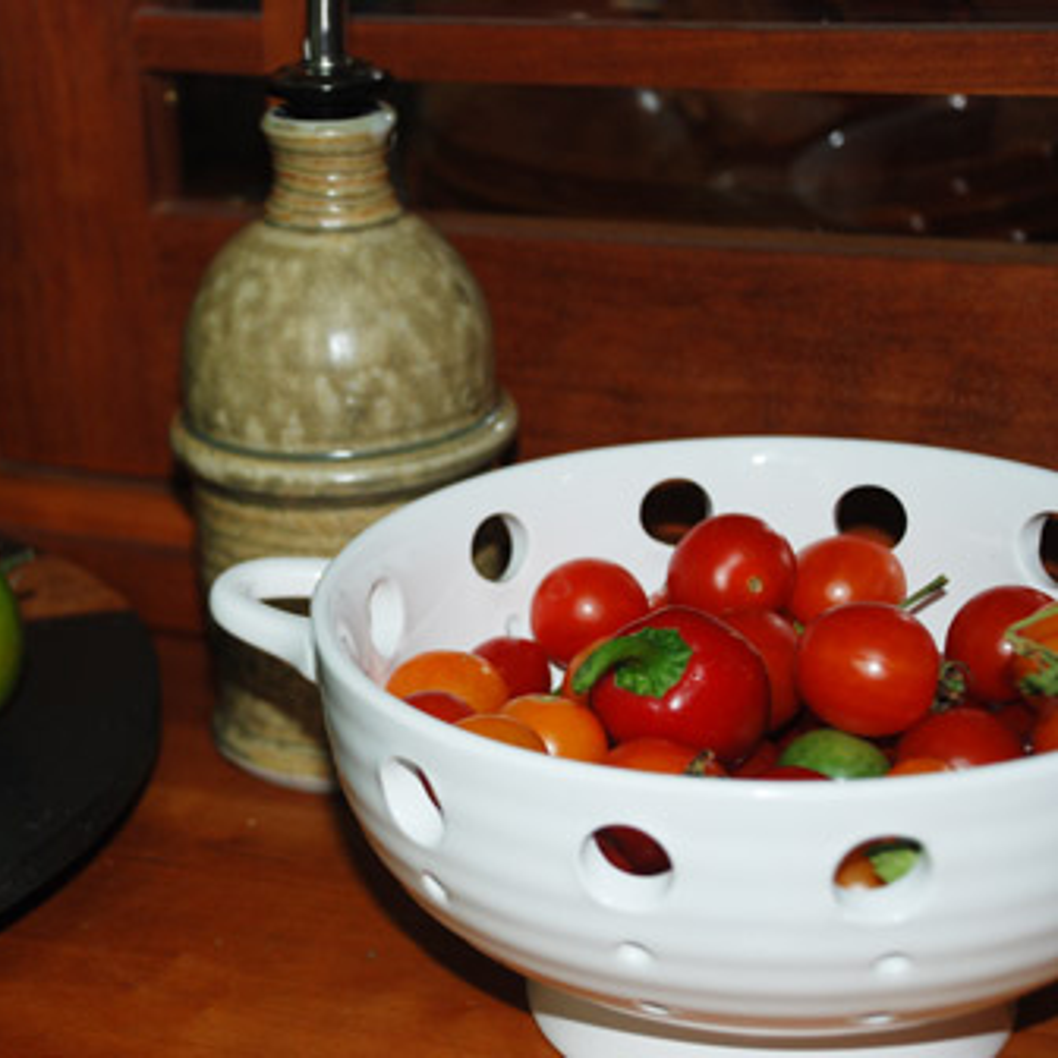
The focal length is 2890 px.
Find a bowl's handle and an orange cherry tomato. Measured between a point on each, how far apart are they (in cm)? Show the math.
Bowl's handle: pixel (262, 615), depth: about 69.3 cm
Orange cherry tomato: pixel (451, 678), depth: about 70.4 cm
Difference in the image plane: about 4.9 cm
Depth difference = 70.4 - 69.3 = 1.1 cm
Total distance = sqrt(difference in the image plane^2 + depth difference^2) = sqrt(4.9^2 + 1.1^2) = 5.0 cm
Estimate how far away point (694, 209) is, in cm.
84.1
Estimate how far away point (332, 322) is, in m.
0.76
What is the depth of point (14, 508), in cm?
94.2
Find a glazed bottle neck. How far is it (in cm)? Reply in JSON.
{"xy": [332, 171], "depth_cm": 76.3}
